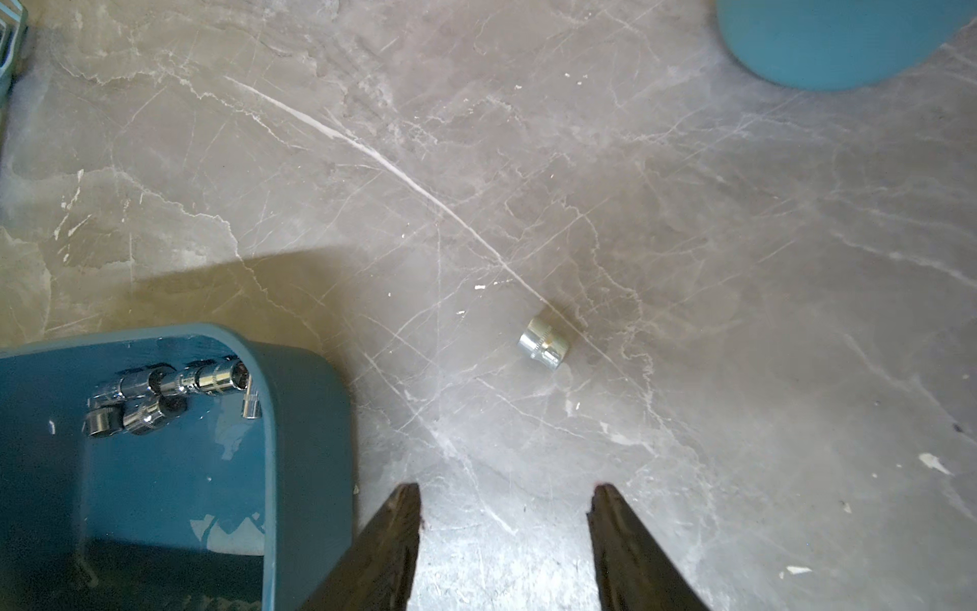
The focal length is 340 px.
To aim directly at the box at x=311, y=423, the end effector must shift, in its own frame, down.
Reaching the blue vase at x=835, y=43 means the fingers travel 0.140 m to the right, 0.116 m up and 0.111 m forward.
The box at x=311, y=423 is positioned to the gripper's left.
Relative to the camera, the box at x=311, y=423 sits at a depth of 0.167 m.
